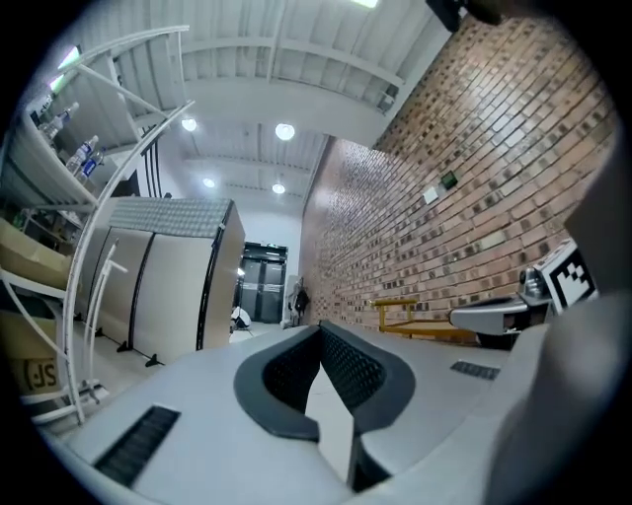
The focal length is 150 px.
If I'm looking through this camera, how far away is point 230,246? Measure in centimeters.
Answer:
161.5 centimeters
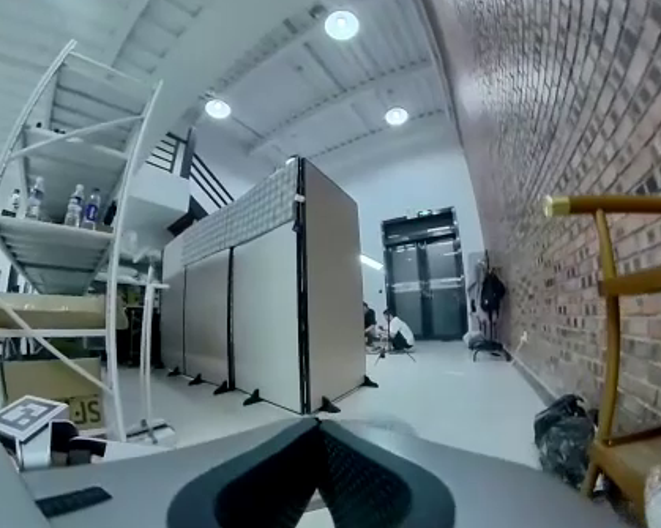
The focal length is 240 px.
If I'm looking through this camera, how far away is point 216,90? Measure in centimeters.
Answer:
460.2 centimeters
